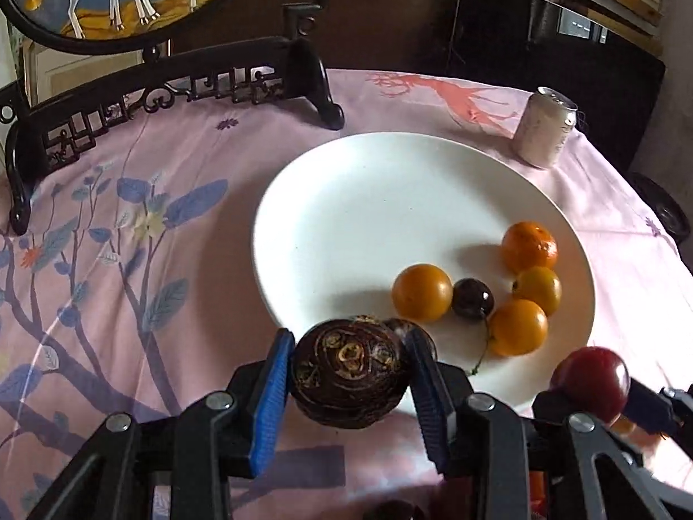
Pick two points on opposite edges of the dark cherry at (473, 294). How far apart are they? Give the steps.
Physical span ≈ 2.6 cm
Opposite edges: (471, 320), (475, 278)
Apparent span = sqrt((475 - 471)^2 + (320 - 278)^2) = 42 px
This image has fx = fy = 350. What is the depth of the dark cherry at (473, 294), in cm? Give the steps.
Distance from the camera = focal length * physical span / apparent span = 350 * 2.6 / 42 = 21.7 cm
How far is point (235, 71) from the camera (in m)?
0.35
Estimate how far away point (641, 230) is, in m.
0.30
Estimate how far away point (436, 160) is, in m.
0.31
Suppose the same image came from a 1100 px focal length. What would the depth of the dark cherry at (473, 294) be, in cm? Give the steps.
Distance from the camera = focal length * physical span / apparent span = 1100 * 2.6 / 42 = 68.1 cm
